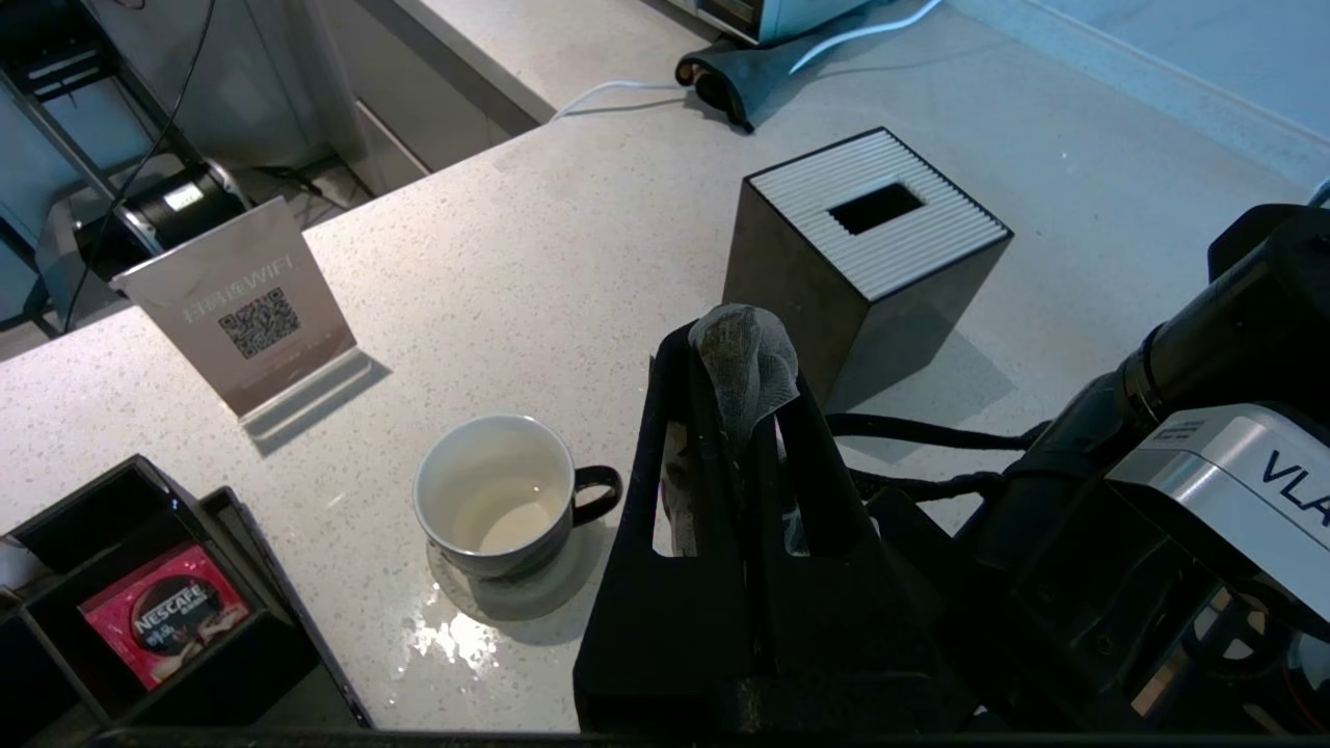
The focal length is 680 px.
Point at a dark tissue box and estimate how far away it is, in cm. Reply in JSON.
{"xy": [872, 240], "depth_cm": 43.2}
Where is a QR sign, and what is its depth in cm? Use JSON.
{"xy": [248, 314], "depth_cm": 44.6}
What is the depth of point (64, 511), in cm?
36.2
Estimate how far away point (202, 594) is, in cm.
38.2
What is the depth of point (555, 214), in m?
0.642
